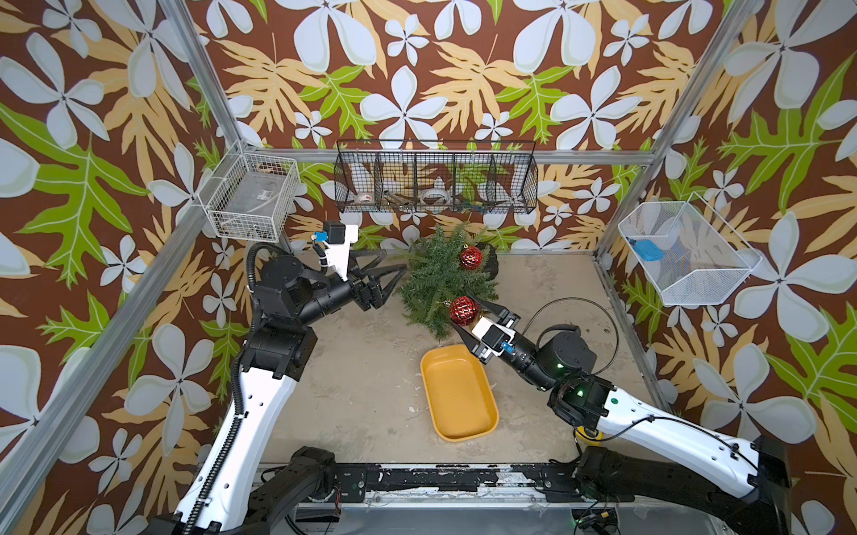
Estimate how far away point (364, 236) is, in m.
1.214
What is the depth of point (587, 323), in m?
1.043
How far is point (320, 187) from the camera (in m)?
1.050
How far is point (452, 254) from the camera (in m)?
0.745
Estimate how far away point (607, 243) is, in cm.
122.2
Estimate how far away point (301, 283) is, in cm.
45.6
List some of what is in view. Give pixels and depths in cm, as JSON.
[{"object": "red faceted ball ornament", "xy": [471, 258], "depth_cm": 72.5}, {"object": "white tape roll", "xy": [432, 195], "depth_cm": 100.5}, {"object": "yellow plastic tray", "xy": [449, 374], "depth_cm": 91.6}, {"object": "black tree pot", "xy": [492, 266], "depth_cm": 111.0}]
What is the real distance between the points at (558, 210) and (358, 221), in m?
0.702
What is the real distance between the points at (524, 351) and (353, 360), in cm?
56.6
